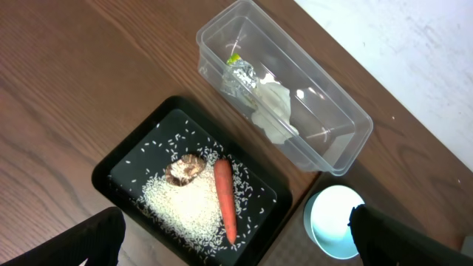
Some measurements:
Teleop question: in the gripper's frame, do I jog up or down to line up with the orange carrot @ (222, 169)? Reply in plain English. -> For pointing at the orange carrot @ (222, 169), the required vertical shift in gripper coordinates is down.
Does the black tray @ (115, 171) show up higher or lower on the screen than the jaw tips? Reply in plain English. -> In the picture, the black tray @ (115, 171) appears higher than the jaw tips.
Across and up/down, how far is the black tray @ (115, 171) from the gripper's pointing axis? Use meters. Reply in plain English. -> In the gripper frame, pointing the fingers straight at the black tray @ (115, 171) calls for a shift of 0.191 meters to the left and 0.144 meters down.
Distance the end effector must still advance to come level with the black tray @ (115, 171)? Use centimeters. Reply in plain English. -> The gripper's remaining advance to be level with the black tray @ (115, 171) is 23.7 centimeters.
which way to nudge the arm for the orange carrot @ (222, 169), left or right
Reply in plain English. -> For alignment with the orange carrot @ (222, 169), the direction of travel is left.
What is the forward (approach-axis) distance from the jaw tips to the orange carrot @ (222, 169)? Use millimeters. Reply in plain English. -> Along the gripper's pointing direction, the orange carrot @ (222, 169) lies ahead of the fingertips by 255 millimeters.
